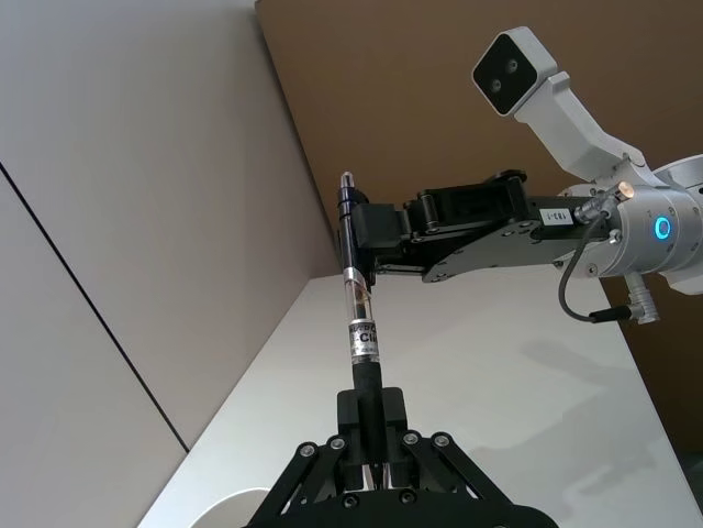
Prompt: Compute the depth of the spot at pixel (x=597, y=208) in camera coordinates. (Unit: inches)
Response: 9.5 inches

Prompt: Point to the pen.
Response: (x=360, y=330)

